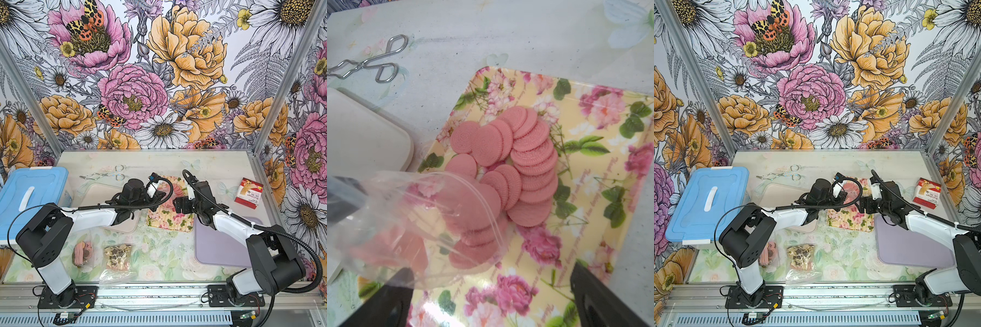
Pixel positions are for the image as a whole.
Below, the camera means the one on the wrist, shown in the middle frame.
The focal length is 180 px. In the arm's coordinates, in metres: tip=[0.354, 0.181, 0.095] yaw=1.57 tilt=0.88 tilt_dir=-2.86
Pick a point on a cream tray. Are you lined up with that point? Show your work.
Cream tray: at (349, 135)
Spot straight below the gripper: (522, 263)
Gap right in the picture ≈ -0.288 m
Gap up in the picture ≈ 0.177 m
Picture right, in the arm's axes = (cos(yaw), sin(yaw)) = (cos(1.57), sin(1.57)) = (0.001, 1.000)
Picture up, in the arm's axes = (-sin(yaw), cos(yaw)) = (-1.000, 0.001)
Move = gap right · picture right + gap up · picture up = -0.288 · (0.001, 1.000) + 0.177 · (-1.000, 0.001) = (-0.177, -0.288) m
Target = tip + move = (0.354, 0.181) + (-0.177, -0.288) = (0.177, -0.107) m
Distance to move = √((-0.177)² + (-0.288)²) = 0.338 m
Lined up (within 0.02 m)? 0.338 ≥ 0.02, so no
